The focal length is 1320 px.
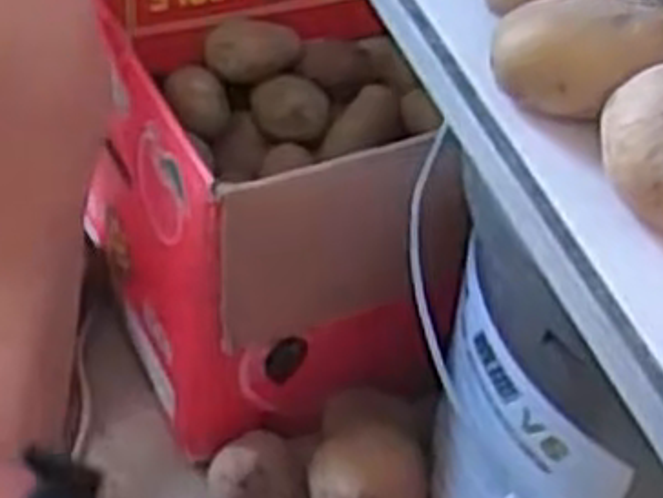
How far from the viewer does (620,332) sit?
0.45 m

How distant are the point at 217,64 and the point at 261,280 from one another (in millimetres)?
229

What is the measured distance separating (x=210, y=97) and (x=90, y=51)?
0.48 m

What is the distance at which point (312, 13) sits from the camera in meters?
0.94

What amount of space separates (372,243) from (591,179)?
0.22 metres

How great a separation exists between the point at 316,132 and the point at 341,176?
0.738 ft

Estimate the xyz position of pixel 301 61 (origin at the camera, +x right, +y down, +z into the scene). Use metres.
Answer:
(-0.021, -0.130, 0.910)

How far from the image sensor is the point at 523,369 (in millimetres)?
626

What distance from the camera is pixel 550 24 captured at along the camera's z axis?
1.620 ft

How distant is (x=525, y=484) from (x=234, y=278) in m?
0.19

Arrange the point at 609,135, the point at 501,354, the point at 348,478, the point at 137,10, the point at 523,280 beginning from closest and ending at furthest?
the point at 609,135
the point at 523,280
the point at 501,354
the point at 348,478
the point at 137,10

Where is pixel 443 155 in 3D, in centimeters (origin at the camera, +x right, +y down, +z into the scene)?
(5.7, -4.7, 67.0)

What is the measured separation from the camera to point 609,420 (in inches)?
22.99

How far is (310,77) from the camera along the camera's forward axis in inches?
35.81

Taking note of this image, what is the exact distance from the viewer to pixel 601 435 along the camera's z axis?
1.943 ft

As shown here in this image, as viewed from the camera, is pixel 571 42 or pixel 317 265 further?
pixel 317 265

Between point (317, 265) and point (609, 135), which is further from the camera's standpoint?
point (317, 265)

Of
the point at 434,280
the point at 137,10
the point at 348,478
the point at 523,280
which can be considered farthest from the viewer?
the point at 137,10

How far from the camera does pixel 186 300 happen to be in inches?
30.20

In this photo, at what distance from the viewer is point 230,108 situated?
91.2 centimetres

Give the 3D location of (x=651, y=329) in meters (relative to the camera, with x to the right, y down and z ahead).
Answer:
(0.107, 0.027, 0.444)

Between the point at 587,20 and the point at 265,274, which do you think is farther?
the point at 265,274

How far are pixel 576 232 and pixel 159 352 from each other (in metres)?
0.44
